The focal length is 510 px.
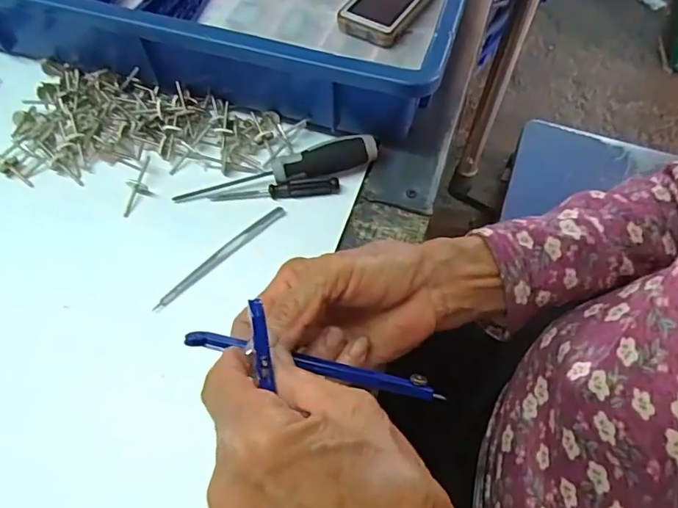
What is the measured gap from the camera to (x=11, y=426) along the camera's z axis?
31.5cm

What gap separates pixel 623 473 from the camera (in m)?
0.226

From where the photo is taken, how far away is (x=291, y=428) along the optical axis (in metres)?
0.157

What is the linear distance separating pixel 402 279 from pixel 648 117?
58.92 inches

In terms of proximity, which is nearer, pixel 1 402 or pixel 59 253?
pixel 1 402

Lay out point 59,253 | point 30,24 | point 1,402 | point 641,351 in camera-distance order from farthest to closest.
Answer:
point 30,24, point 59,253, point 1,402, point 641,351

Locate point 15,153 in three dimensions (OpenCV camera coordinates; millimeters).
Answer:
(-242, -75, 385)

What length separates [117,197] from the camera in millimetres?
379

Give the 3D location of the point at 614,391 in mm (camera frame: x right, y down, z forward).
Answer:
(121, 60, 225)

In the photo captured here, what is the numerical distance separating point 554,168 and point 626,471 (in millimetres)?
1005

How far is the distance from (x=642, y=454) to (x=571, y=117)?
1393mm

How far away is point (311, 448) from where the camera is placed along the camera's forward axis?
0.513ft

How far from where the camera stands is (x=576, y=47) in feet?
5.475

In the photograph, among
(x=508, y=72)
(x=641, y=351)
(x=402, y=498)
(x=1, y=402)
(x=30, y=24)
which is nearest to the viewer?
(x=402, y=498)

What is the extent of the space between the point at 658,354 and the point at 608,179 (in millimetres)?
976

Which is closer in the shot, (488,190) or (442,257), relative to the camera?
(442,257)

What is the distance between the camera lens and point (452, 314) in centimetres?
27.5

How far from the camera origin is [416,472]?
16.6 centimetres

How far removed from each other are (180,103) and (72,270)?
0.149 meters

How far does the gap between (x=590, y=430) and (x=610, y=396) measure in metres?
0.022

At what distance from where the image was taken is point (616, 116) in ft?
4.728

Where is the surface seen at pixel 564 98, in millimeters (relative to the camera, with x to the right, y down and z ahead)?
(640, -441, 1457)

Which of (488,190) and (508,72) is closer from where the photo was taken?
(508,72)
